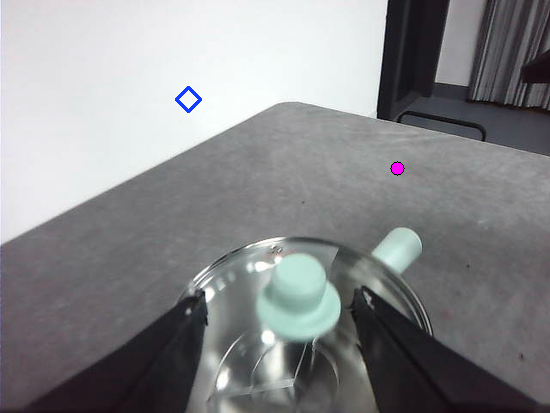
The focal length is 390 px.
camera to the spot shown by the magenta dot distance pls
It's roughly 69.3cm from the lens.
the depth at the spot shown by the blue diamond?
Estimated at 73.2cm.
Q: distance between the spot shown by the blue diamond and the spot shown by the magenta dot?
They're about 40.5cm apart.
